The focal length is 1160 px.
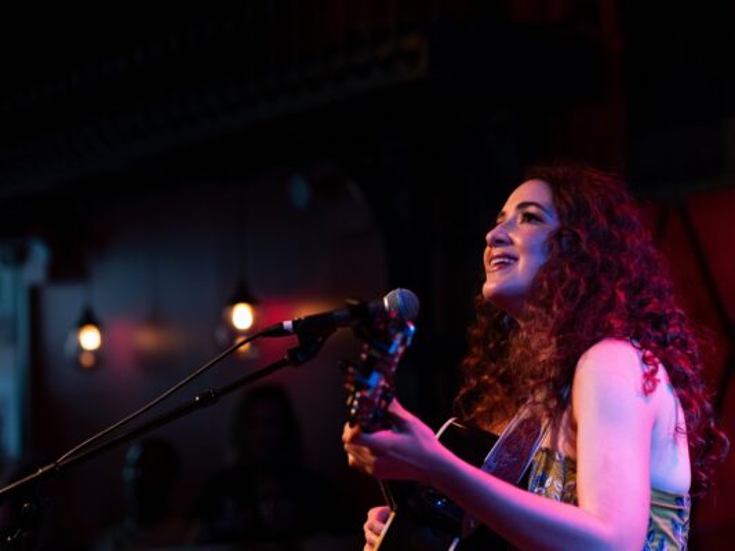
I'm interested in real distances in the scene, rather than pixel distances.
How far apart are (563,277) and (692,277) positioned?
2.83 meters

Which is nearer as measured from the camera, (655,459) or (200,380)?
(655,459)

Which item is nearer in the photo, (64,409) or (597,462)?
(597,462)

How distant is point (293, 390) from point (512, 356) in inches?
191

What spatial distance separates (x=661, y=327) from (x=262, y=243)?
5.55 m

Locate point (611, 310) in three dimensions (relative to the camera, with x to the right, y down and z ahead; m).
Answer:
(0.52, 0.07, 2.46)

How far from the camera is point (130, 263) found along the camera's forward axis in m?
9.29

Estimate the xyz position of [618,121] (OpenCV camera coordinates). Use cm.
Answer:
(114, -70, 531)

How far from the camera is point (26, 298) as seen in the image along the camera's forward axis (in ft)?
35.1

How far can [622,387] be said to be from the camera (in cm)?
223

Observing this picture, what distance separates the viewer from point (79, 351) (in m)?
8.89

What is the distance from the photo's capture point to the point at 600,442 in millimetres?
2167

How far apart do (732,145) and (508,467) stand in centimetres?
302

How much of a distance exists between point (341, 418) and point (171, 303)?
219 centimetres

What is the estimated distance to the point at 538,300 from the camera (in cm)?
252

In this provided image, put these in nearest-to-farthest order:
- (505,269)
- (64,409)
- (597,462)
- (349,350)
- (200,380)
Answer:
(597,462) < (505,269) < (349,350) < (200,380) < (64,409)

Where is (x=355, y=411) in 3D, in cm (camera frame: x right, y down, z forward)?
(-2, 22, 191)

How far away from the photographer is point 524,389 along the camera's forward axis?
8.47 ft

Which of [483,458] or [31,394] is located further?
[31,394]

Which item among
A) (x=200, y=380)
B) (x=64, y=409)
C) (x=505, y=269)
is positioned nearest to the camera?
(x=505, y=269)

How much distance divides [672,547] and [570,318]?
1.66ft

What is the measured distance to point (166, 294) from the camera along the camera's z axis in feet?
29.0

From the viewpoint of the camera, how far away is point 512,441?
249cm
